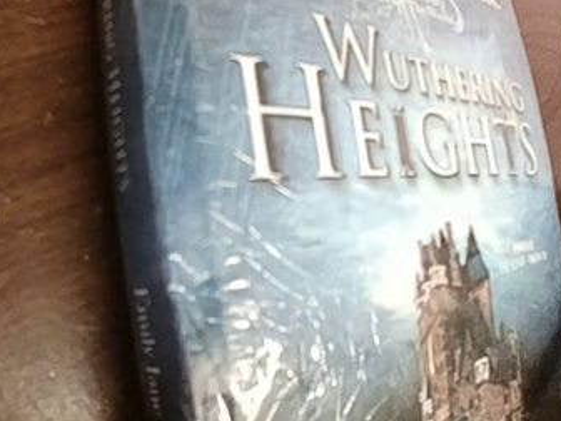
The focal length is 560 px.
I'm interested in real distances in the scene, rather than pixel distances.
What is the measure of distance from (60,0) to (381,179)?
3.01 inches

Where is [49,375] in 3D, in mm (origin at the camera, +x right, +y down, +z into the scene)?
(-39, 28, 88)

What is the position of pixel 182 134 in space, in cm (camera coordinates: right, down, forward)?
(-1.6, -1.3, 9.4)

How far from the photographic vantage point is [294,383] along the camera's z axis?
0.099m

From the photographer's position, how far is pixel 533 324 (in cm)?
15.9

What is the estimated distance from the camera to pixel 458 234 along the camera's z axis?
138 millimetres

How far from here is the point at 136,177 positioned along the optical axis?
92mm

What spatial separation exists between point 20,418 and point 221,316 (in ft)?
0.127

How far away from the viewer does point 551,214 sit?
0.582 ft

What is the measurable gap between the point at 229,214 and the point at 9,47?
0.051 m

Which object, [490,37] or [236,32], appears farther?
[490,37]

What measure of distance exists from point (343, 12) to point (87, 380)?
0.095 meters

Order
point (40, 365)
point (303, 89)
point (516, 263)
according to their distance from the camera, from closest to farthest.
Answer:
point (40, 365), point (303, 89), point (516, 263)

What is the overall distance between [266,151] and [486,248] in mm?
76

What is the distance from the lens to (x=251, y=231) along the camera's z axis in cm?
9.9

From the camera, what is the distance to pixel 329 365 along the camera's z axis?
105 millimetres

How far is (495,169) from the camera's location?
0.155m

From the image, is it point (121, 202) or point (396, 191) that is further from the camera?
point (396, 191)

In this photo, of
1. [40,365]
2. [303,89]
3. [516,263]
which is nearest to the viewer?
[40,365]

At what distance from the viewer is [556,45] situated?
302mm

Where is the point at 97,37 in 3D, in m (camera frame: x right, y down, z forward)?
(-0.035, -0.034, 0.103)

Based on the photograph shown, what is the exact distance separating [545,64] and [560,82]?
21mm
